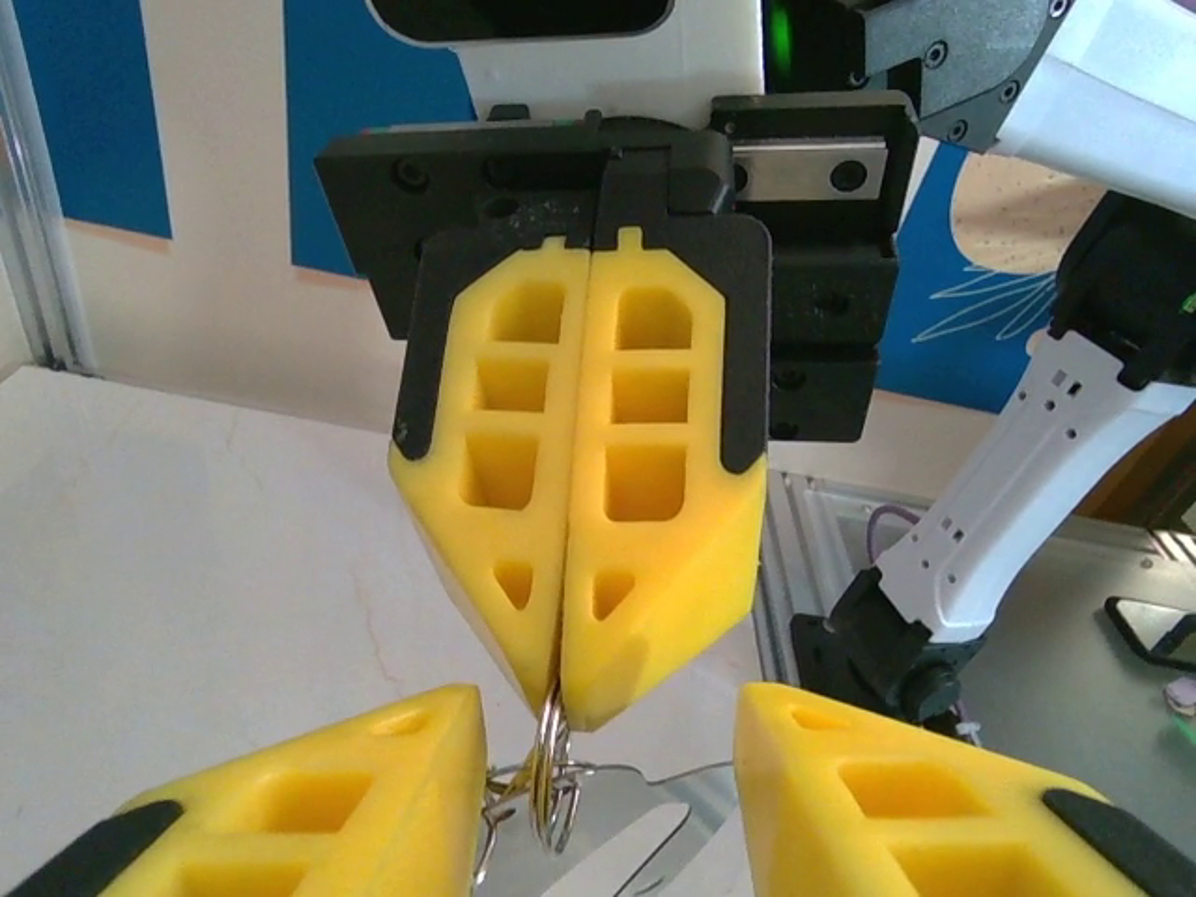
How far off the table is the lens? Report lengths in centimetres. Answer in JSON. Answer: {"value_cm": 46.2}
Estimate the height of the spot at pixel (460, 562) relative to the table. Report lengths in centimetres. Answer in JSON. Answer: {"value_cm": 39.4}
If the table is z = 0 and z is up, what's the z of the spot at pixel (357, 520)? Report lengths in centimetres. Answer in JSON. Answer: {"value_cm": 0.0}
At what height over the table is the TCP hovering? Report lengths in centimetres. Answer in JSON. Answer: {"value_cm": 38.0}
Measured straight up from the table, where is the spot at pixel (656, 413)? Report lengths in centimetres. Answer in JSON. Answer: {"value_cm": 40.9}
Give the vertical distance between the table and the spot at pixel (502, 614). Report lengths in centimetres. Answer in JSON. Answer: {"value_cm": 39.2}
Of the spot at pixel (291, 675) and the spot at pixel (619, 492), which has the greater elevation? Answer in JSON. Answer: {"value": "spot at pixel (619, 492)"}
